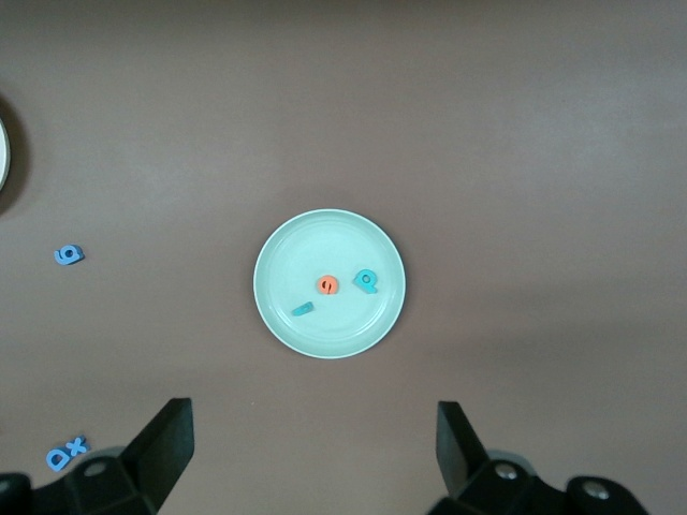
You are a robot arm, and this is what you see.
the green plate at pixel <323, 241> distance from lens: 56 cm
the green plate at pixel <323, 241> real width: 20 cm
